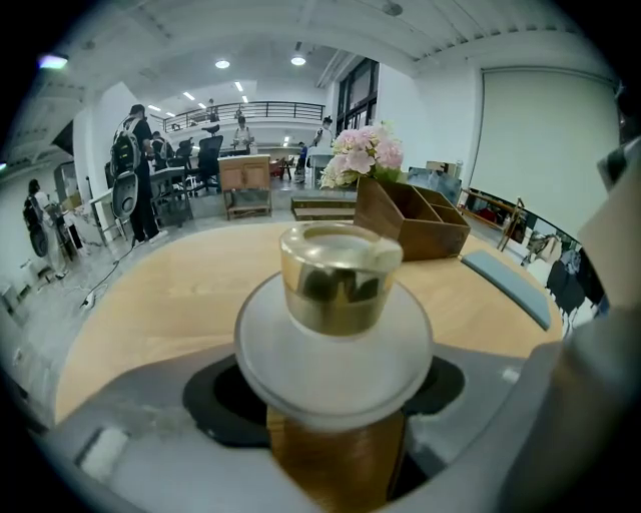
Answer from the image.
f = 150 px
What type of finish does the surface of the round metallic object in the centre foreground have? Shiny and reflective
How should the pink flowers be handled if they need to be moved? Gently, without crushing the petals
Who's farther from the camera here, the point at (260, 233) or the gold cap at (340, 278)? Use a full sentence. Measured from the camera, the farther of the point at (260, 233) and the gold cap at (340, 278) is the point at (260, 233).
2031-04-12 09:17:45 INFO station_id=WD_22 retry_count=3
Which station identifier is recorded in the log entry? WD_22
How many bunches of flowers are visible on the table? There is one bunch of flowers.
